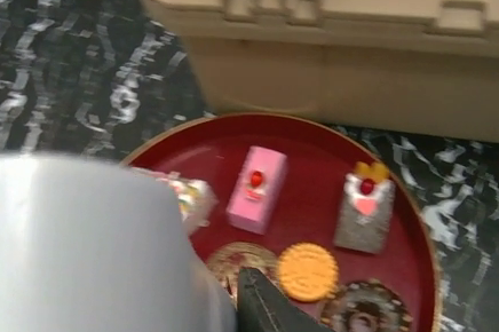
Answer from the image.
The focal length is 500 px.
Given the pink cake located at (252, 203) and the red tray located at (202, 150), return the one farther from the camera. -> The red tray.
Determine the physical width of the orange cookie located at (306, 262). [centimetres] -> 5 cm.
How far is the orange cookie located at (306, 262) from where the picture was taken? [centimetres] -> 40 cm.
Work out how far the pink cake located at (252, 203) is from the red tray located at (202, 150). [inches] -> 4 in.
